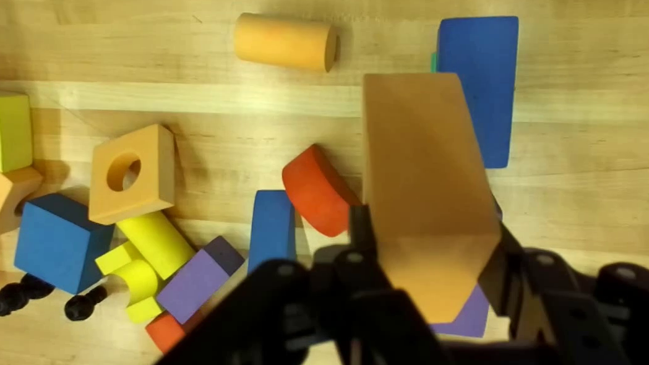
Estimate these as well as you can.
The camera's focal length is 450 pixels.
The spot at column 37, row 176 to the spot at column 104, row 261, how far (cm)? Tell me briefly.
Just about 12.0 centimetres.
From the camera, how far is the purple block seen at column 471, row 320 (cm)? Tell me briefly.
Approximately 24.8 centimetres.
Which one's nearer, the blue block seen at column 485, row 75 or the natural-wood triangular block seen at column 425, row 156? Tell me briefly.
It looks like the natural-wood triangular block is nearer.
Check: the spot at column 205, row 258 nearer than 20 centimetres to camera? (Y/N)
N
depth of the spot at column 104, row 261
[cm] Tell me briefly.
43.7 centimetres from the camera.
